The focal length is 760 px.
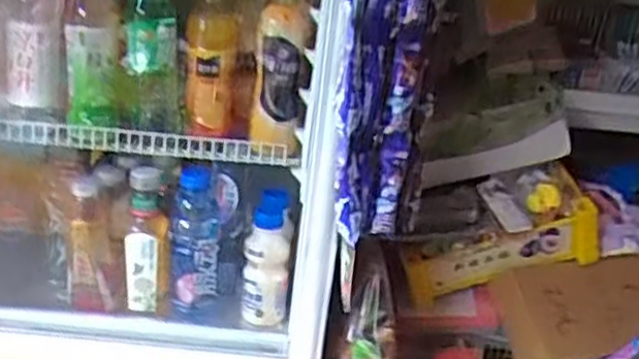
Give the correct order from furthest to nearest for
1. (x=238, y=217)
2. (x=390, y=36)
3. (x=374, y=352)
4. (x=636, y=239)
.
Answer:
(x=636, y=239)
(x=238, y=217)
(x=374, y=352)
(x=390, y=36)

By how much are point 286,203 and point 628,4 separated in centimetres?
75.0

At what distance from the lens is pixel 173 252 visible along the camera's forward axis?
100.0 centimetres

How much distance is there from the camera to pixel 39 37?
889 mm

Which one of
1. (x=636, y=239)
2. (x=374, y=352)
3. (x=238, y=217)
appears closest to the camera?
(x=374, y=352)

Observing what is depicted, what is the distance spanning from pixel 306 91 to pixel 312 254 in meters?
0.194

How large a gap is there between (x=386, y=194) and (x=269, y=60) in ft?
0.714

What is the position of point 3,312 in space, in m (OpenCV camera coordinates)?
(-0.408, 0.171, 0.960)

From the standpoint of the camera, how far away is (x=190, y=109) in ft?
3.135

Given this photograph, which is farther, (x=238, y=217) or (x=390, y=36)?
(x=238, y=217)

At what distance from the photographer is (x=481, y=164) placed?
42.38 inches

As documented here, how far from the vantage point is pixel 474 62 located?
1.322 metres

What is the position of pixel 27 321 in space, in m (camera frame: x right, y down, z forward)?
(-0.373, 0.181, 0.952)

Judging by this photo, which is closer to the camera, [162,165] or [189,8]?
[189,8]

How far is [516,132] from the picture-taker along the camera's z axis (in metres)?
1.135

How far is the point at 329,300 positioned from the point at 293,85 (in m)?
0.262

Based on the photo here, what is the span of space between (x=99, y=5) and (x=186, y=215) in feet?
0.936

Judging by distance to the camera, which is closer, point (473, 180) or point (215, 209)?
point (215, 209)

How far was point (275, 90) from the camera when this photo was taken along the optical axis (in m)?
0.914

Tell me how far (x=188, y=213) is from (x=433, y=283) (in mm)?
378

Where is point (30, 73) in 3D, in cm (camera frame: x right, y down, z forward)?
(-34.9, -12.8, 90.4)

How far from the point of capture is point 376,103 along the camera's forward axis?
2.619 ft

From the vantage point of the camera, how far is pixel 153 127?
0.925 metres
